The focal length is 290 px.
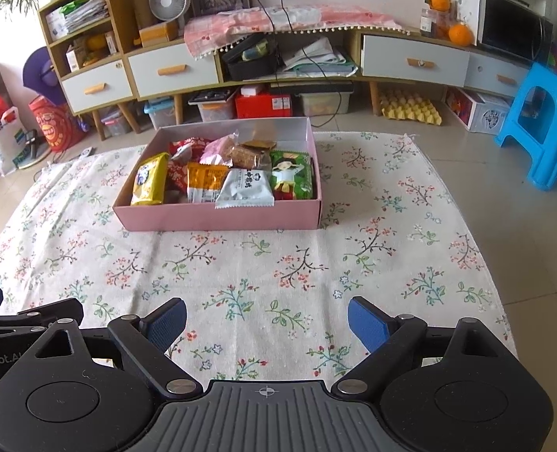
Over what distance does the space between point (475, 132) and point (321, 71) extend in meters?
0.773

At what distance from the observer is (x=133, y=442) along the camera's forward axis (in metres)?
0.037

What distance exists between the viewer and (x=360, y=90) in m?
1.178

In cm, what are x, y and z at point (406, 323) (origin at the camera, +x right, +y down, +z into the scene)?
(4.2, 3.2, 8.5)

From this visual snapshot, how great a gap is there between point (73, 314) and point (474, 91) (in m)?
1.516

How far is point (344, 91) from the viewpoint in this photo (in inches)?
42.36

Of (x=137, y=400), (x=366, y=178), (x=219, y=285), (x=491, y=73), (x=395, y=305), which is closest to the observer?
(x=137, y=400)

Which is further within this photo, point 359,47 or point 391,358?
point 359,47

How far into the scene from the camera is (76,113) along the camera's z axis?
1.077 m

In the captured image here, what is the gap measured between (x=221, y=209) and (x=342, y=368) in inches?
8.03

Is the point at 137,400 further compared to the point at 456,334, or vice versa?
the point at 456,334

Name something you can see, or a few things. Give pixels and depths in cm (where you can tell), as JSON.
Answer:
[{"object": "floral cloth", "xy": [364, 274], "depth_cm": 28.8}, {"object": "pink box", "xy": [224, 217], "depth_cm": 32.5}, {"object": "blue plastic stool", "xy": [544, 126]}]

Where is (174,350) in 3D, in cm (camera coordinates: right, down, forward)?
(-9.7, 11.6, 24.3)

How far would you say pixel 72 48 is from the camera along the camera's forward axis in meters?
0.871

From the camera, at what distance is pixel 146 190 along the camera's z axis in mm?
323

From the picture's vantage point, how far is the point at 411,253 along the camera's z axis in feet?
0.986

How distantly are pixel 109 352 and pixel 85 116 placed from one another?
1.554 meters

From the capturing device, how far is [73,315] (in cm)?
13.6
